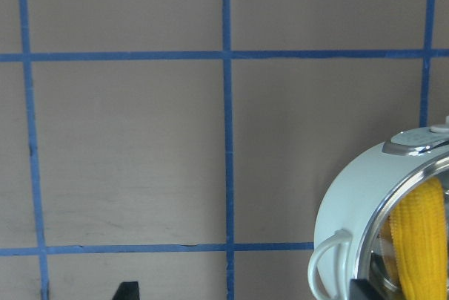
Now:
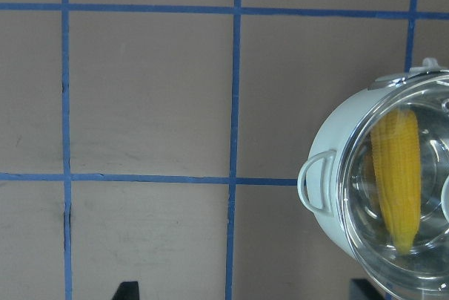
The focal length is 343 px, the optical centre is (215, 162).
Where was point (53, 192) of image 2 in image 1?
[27, 268]
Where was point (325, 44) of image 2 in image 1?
[330, 90]
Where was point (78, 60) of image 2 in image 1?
[47, 119]
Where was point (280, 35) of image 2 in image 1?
[278, 81]
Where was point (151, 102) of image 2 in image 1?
[133, 163]
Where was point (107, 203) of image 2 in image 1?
[88, 278]
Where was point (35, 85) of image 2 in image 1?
out of view
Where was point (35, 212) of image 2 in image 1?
[8, 291]
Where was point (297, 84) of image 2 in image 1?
[299, 136]
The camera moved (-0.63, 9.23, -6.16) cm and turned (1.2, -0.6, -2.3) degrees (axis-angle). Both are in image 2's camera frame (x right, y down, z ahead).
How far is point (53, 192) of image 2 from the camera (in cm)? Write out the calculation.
Match in image 1: (27, 268)
Lens distortion: small
With the camera's turn undone = (27, 268) rotated by (-1.2, 0.6, 2.3) degrees = (26, 268)
Disparity in y = 268 - 192 = 76 px
Pixels from centre = 268 - 162 = 106 px
Depth = (focal length · move down - pixels from centre · move ahead) / disparity = (343 · 9.23 - 106 · (-6.16)) / 76 = (3165.89 - (-652.96)) / 76 = 3818.85 / 76 = 50.2 cm
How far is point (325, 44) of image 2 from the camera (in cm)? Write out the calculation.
Match in image 1: (330, 90)
Lens distortion: small
With the camera's turn undone = (330, 90) rotated by (-1.2, 0.6, 2.3) degrees = (336, 102)
Disparity in y = 102 - 44 = 58 px
Pixels from centre = 102 - 162 = -60 px
Depth = (focal length · move down - pixels from centre · move ahead) / disparity = (343 · 9.23 - (-60) · (-6.16)) / 58 = (3165.89 - 369.6) / 58 = 2796.29 / 58 = 48.2 cm
